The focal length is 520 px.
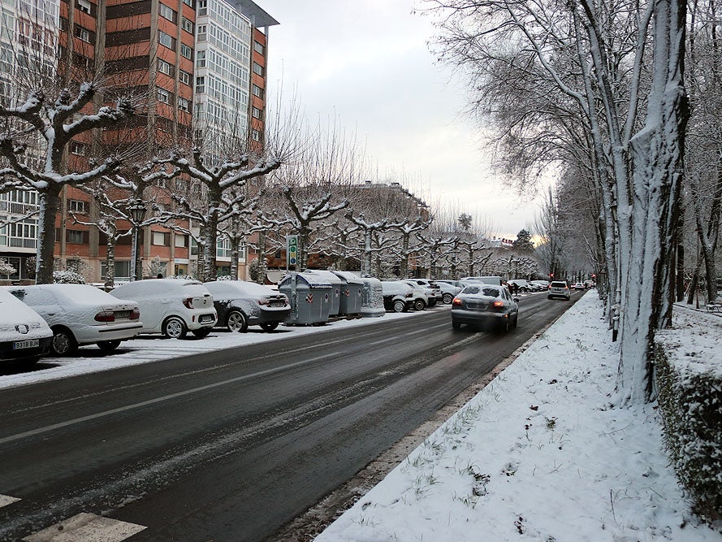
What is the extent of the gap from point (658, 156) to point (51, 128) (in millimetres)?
14903

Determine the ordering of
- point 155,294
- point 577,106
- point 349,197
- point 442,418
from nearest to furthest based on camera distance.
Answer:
1. point 442,418
2. point 155,294
3. point 577,106
4. point 349,197

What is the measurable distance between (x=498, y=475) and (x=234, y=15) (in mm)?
65360

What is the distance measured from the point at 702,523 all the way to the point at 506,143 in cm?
1496

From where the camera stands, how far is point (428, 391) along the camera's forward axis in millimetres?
8127

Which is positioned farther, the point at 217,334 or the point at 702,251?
the point at 702,251

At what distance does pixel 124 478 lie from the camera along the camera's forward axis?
4.31 m

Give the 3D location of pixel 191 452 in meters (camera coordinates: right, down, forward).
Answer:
(-1.61, 1.72, 5.00)

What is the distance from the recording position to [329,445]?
17.5ft

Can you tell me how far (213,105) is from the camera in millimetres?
55307

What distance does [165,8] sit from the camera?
172ft

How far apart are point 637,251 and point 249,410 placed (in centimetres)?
523

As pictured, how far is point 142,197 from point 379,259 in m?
26.1

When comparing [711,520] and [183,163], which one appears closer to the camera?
[711,520]

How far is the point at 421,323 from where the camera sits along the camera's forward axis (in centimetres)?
2150

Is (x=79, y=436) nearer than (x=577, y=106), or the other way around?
(x=79, y=436)

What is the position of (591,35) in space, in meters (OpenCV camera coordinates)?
(4.00, -4.09, 9.03)

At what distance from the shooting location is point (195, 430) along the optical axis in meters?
5.72

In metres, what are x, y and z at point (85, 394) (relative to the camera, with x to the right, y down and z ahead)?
(-3.86, 1.73, 7.40)

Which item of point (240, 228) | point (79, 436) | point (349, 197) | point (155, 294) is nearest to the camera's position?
point (79, 436)

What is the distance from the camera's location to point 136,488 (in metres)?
4.11

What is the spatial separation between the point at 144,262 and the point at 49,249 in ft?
122

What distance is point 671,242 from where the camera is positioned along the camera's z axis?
6155 millimetres
